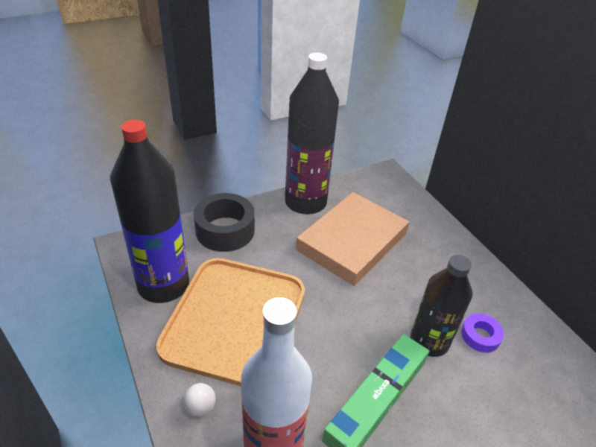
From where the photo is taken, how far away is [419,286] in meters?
0.90

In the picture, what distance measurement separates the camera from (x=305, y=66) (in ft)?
7.59

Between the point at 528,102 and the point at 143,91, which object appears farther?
the point at 143,91

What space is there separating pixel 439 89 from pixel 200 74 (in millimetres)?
1344

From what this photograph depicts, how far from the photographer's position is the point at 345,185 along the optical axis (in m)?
1.10

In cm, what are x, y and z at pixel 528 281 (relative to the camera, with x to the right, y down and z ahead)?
(49.6, 12.6, 109.4)

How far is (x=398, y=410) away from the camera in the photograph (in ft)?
2.37

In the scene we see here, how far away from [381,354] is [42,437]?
766mm

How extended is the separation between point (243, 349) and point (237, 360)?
2.0cm

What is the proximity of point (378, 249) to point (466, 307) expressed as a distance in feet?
0.74

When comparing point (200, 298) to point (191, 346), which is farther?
point (200, 298)

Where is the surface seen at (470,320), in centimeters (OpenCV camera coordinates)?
(27.9, 15.7, 82.4)

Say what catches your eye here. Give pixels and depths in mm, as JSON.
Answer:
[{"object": "bottle", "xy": [311, 138], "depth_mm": 902}]

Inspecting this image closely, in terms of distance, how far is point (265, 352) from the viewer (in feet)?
1.62

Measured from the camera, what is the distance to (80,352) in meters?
1.45

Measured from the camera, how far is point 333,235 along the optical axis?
3.060ft

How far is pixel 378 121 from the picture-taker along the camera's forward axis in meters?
2.47

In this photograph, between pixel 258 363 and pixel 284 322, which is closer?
pixel 284 322
